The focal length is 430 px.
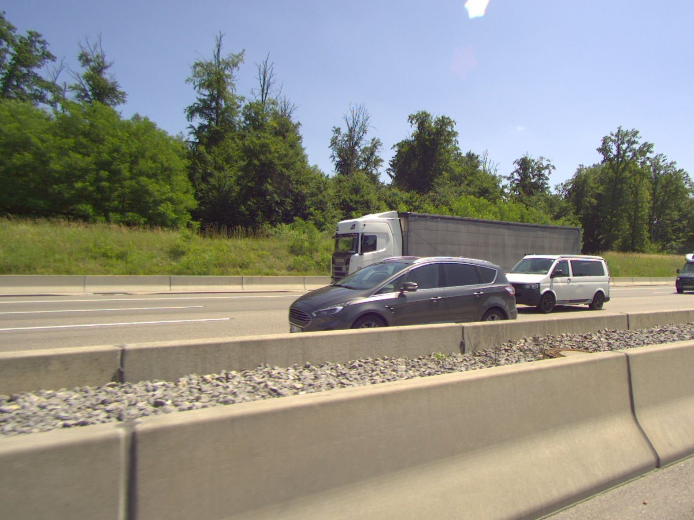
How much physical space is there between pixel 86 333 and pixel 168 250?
1915 cm

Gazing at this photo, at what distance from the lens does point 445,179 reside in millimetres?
75494

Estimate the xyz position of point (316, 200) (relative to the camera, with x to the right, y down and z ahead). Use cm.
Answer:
(-327, -616, 4739)

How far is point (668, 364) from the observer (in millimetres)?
3694

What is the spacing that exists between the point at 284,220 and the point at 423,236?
1100 inches

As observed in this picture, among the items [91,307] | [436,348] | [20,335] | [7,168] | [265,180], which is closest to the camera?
[436,348]

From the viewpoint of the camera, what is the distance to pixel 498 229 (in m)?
23.4

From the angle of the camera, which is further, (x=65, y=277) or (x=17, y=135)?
(x=17, y=135)

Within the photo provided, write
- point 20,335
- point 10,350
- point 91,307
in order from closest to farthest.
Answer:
point 10,350 → point 20,335 → point 91,307

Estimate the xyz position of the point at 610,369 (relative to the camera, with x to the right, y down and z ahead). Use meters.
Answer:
(2.07, 0.83, 3.29)

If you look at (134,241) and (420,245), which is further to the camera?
(134,241)

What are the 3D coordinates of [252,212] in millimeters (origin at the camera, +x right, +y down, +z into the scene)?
(-9501, -4554, 44439)

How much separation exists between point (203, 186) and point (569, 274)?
40.4 metres

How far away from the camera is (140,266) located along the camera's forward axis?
24.6 meters

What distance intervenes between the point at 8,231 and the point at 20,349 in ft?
71.4

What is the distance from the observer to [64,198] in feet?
105

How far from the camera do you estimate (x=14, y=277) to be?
1898 centimetres

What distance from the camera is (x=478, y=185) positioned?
205ft

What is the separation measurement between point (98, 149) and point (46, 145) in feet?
10.2

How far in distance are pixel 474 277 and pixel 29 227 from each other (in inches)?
989

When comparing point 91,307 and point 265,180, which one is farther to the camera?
point 265,180

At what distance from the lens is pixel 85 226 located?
1177 inches

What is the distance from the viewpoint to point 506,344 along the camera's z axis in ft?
16.5
